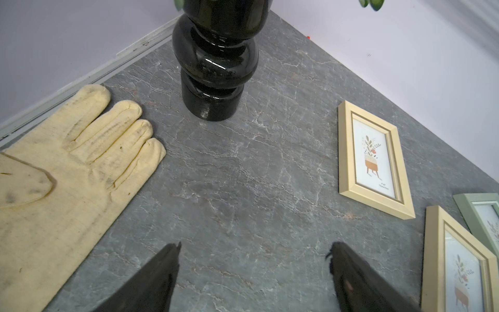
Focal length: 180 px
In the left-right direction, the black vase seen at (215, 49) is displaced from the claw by 38 millimeters left.
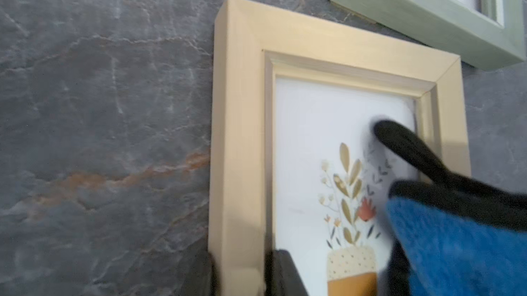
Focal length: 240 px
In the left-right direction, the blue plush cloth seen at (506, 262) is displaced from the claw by 91 millimeters right.
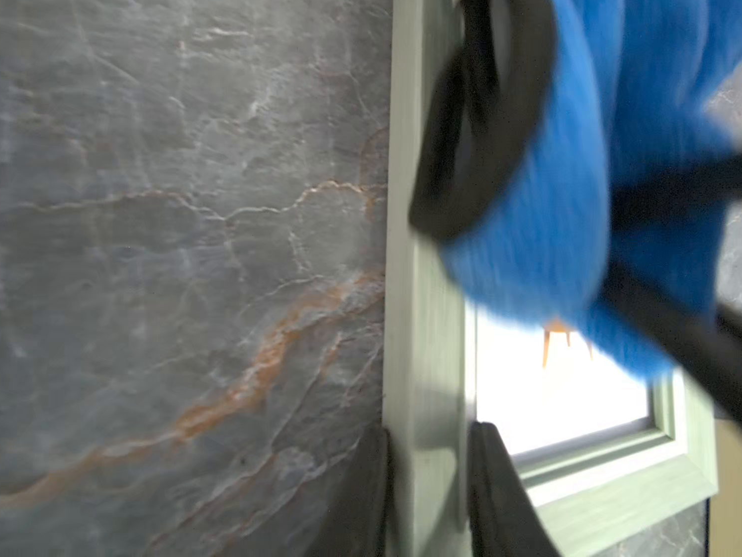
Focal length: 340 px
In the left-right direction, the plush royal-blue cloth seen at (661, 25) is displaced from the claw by 55 millimeters right.
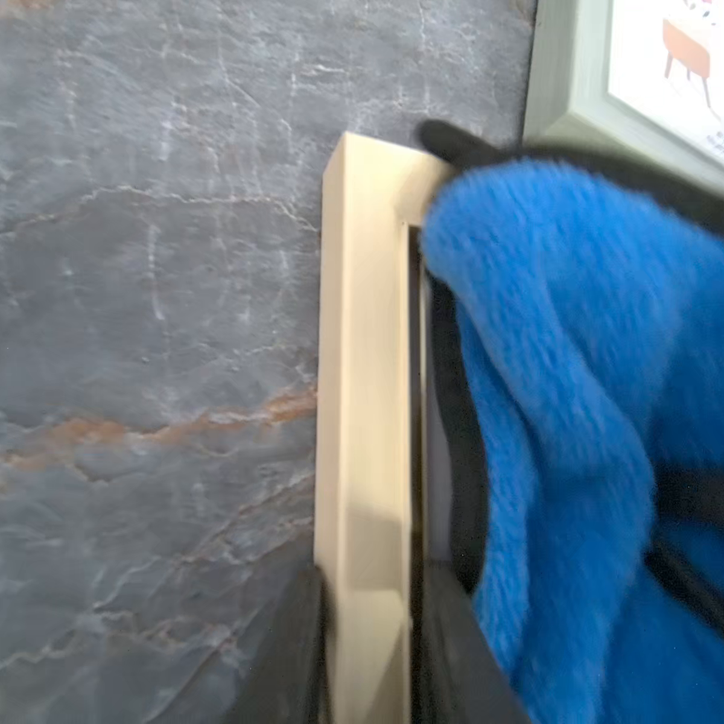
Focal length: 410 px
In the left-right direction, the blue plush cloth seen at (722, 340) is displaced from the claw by 71 millimeters right.
